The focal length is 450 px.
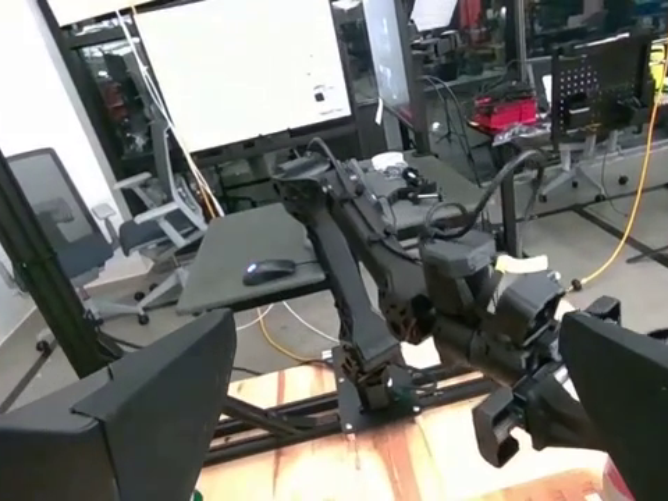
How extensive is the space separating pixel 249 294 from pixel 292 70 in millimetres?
2324

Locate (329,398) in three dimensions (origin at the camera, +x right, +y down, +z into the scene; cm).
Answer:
(-0.7, 24.9, 76.1)

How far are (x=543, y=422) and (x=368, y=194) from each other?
324 millimetres

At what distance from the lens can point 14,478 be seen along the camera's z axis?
0.05 m

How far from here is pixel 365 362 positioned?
2.080 feet

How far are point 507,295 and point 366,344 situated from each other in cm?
30.5

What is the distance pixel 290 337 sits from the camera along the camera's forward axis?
2.48m

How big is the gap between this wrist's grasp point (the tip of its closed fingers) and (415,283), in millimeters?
384

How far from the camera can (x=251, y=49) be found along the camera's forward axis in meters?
2.92

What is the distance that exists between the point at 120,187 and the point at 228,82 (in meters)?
1.03

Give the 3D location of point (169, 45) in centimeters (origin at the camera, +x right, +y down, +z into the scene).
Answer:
(-102.6, -128.3, 287.7)

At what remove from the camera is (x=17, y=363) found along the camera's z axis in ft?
9.33

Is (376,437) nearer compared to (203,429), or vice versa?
(203,429)

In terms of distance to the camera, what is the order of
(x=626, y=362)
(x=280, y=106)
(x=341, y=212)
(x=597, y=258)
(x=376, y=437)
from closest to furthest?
1. (x=626, y=362)
2. (x=341, y=212)
3. (x=376, y=437)
4. (x=597, y=258)
5. (x=280, y=106)

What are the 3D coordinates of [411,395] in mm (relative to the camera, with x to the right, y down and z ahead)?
(123, 230, 706)

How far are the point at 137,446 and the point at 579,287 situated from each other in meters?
2.58

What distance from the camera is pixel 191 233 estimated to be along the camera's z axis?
278.1 centimetres

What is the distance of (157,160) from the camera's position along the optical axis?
2753 mm

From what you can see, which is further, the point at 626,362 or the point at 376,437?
the point at 376,437

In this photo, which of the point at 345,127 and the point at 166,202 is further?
the point at 345,127

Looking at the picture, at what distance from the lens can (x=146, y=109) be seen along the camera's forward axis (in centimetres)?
315.1

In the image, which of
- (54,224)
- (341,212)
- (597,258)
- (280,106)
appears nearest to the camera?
(341,212)

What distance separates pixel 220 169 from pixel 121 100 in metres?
0.80

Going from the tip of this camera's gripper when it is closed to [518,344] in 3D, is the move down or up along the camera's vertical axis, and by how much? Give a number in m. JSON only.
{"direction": "down", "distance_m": 0.059}

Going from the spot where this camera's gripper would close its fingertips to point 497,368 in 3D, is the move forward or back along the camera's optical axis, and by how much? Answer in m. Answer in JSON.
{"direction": "forward", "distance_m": 0.269}

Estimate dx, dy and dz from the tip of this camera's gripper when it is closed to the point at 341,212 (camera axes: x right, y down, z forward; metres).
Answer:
(-0.008, -0.064, 0.434)

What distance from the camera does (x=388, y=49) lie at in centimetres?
106.3
